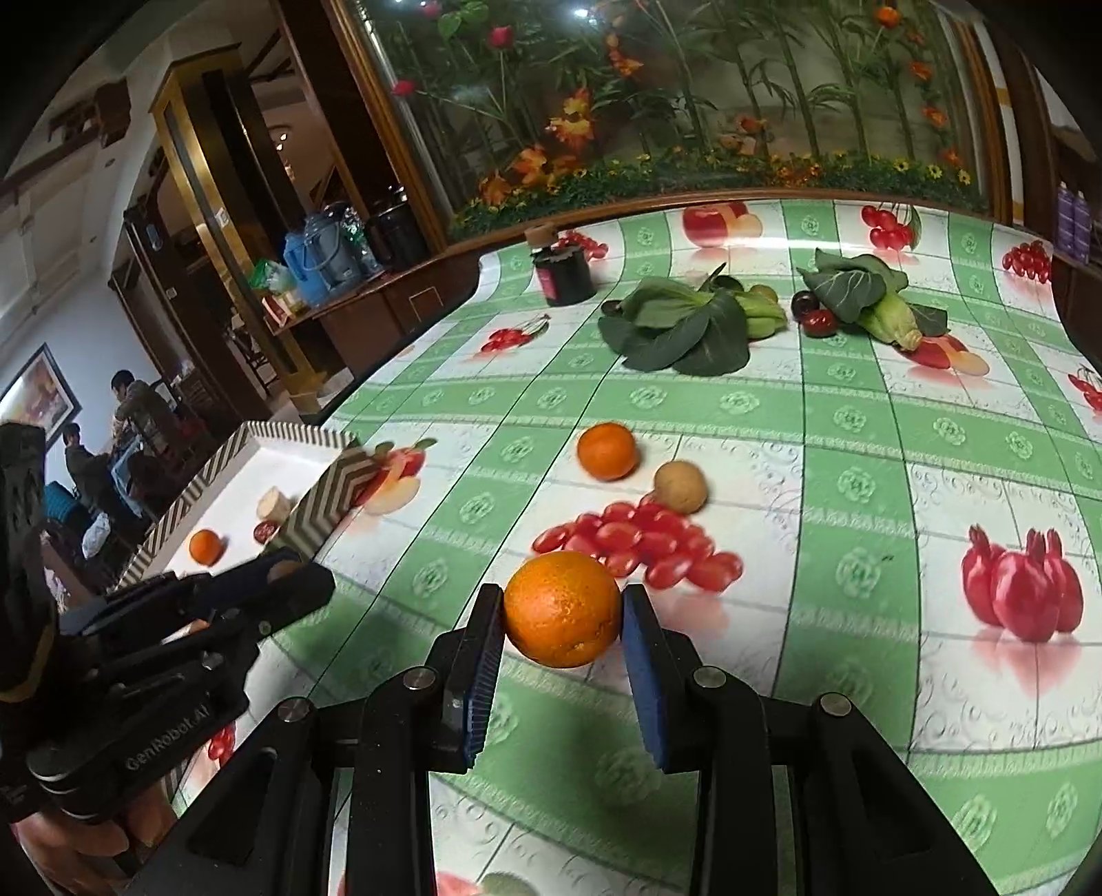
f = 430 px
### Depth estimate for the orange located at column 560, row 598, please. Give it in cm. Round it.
11

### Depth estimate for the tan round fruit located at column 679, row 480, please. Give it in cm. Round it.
17

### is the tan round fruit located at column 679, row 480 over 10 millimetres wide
yes

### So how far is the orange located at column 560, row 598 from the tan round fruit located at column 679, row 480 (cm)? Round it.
9

